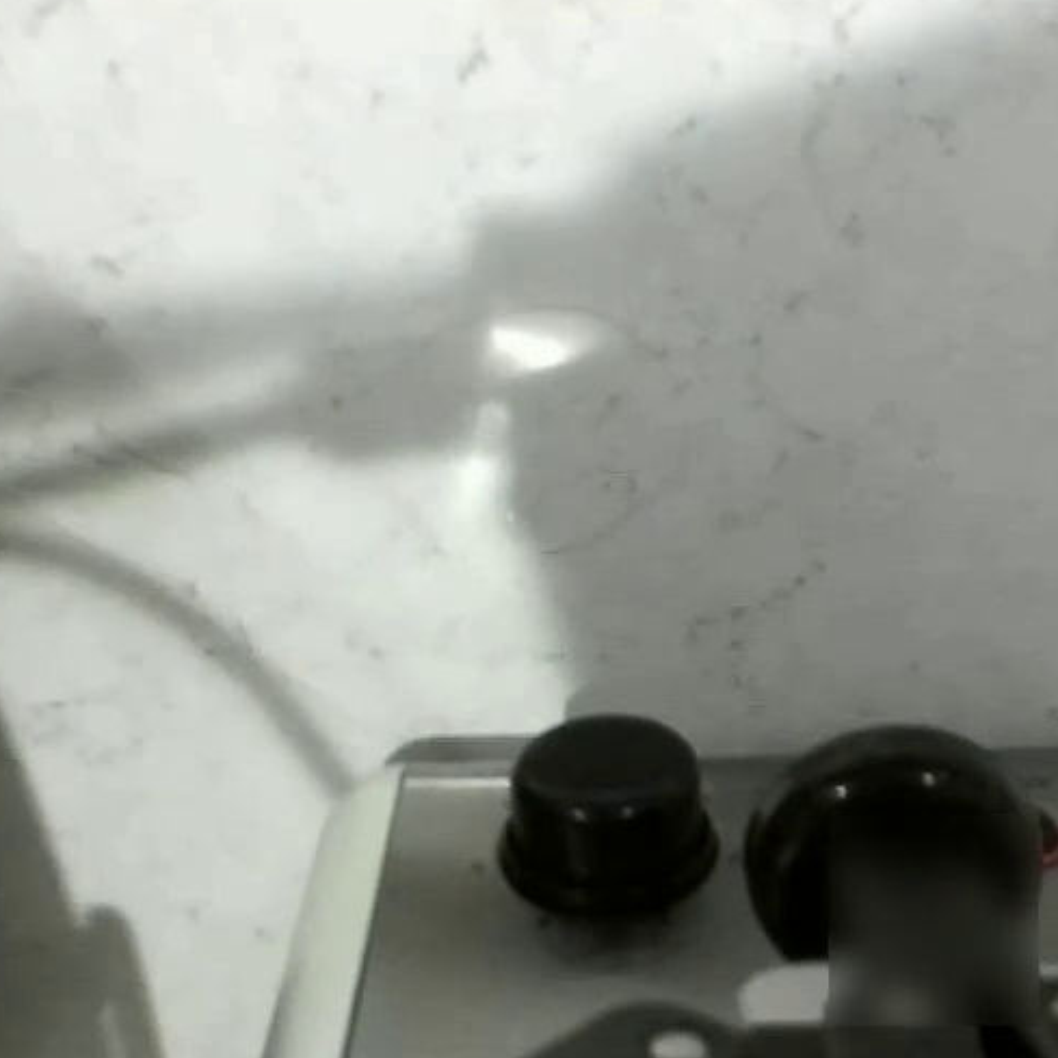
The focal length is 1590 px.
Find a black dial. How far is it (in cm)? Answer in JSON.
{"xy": [613, 816], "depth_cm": 20.1}
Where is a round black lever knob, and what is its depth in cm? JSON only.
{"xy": [808, 836], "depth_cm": 17.4}
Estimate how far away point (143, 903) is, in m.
0.29
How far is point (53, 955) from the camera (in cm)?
29.3
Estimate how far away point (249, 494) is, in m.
0.24
